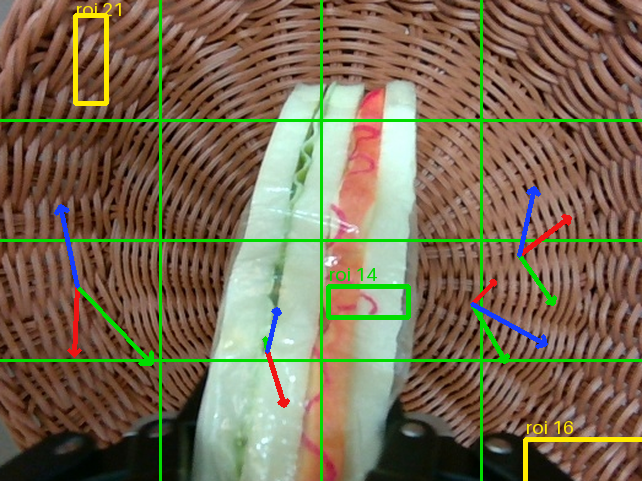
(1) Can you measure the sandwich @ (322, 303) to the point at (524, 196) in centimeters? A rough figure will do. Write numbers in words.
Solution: Eleven centimetres
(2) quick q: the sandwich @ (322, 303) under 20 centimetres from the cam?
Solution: Yes
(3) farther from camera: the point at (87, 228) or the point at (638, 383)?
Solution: The point at (87, 228)
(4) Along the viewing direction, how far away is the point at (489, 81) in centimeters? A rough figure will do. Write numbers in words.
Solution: Nineteen centimetres
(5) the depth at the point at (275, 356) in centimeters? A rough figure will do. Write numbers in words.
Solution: Twelve centimetres
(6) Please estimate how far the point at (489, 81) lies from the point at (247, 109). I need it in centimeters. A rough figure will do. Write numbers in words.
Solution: Ten centimetres
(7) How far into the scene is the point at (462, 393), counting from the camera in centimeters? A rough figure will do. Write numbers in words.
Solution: Twenty-two centimetres
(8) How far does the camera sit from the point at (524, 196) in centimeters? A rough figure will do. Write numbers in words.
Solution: Nineteen centimetres
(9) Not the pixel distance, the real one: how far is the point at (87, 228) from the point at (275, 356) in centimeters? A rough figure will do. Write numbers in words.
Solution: Fourteen centimetres
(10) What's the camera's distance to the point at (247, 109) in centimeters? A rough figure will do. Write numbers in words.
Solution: Twenty centimetres
